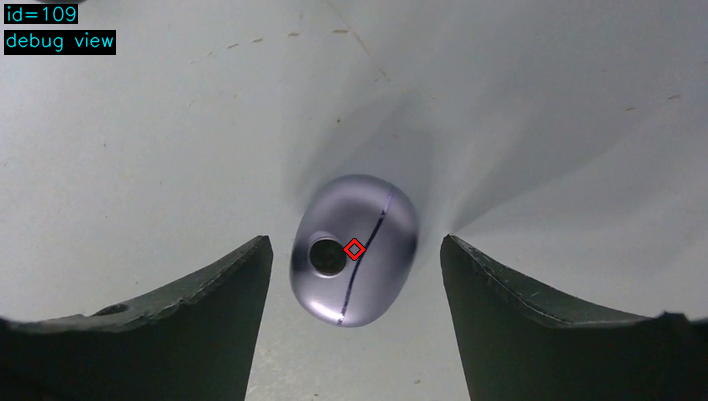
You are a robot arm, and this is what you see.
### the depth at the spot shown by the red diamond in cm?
13.4

